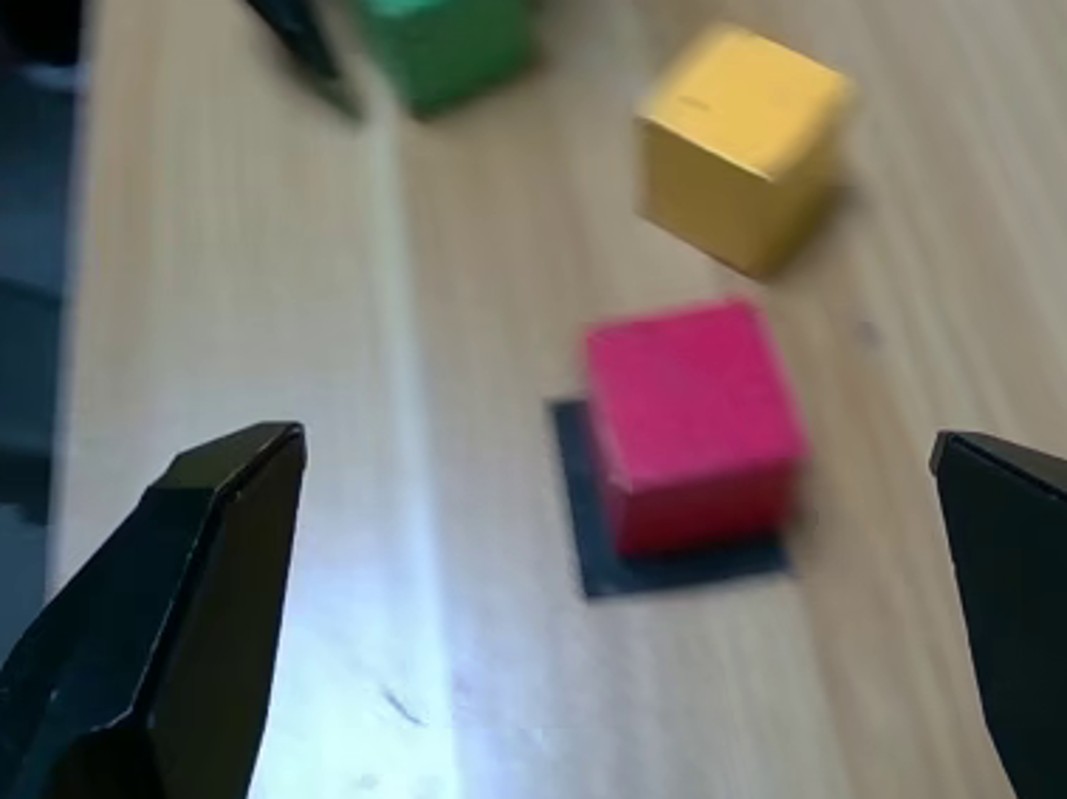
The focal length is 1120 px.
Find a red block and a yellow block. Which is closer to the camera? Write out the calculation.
Red block: at (690, 399), depth ≈ 24.1 cm
Yellow block: at (746, 117), depth ≈ 27.9 cm
Depths: 24.1 < 27.9
Answer: red block
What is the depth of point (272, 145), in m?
0.334
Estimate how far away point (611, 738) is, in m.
0.241
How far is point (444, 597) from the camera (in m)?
0.259
